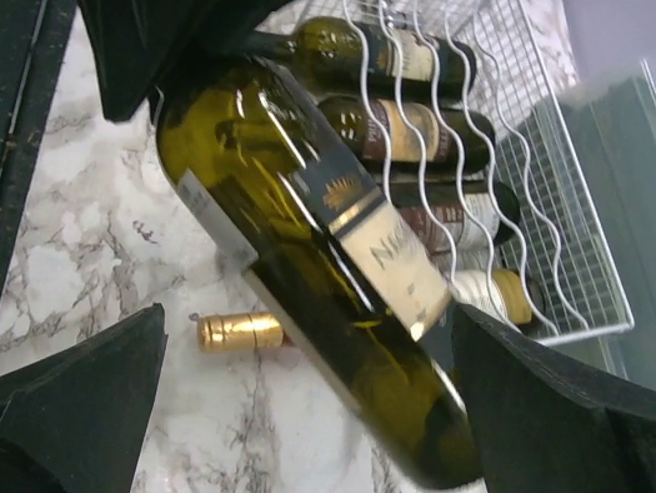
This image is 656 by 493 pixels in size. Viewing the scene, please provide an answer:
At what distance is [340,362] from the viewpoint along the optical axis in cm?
20.6

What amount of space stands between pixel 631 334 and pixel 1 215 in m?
0.544

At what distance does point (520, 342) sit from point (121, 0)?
196 millimetres

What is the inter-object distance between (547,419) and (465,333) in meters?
0.050

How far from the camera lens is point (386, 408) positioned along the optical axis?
20.4 cm

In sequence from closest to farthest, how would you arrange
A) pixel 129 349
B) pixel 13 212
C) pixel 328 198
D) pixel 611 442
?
1. pixel 611 442
2. pixel 129 349
3. pixel 328 198
4. pixel 13 212

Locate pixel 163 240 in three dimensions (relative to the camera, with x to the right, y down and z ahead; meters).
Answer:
(-0.140, -0.005, 0.414)

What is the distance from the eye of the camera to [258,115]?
0.197 m

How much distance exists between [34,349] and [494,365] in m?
0.347

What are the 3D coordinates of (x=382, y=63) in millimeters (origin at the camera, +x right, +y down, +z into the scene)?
(55, -183, 492)

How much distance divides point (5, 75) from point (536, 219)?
1.637 feet

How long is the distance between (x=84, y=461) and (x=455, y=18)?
2.437 feet

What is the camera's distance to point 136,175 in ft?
1.387

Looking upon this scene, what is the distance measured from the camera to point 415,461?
0.207 m

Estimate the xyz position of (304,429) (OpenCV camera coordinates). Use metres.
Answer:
(-0.020, 0.156, 0.415)

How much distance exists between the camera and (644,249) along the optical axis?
444 millimetres

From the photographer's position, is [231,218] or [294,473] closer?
[231,218]

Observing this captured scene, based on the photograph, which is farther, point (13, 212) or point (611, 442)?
point (13, 212)

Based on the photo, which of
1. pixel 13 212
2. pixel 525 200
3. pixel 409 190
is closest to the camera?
pixel 13 212

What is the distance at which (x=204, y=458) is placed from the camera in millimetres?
373

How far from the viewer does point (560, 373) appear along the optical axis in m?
0.090

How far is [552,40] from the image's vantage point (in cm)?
80.3
